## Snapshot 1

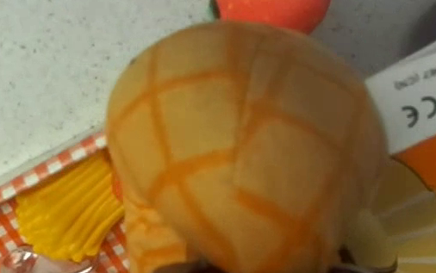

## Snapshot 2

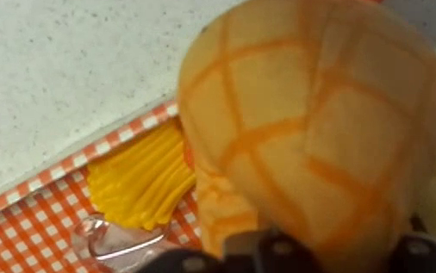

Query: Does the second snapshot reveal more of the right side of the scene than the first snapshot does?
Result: no
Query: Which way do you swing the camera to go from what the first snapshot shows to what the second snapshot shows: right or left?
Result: left
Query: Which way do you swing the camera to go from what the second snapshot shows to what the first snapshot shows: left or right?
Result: right
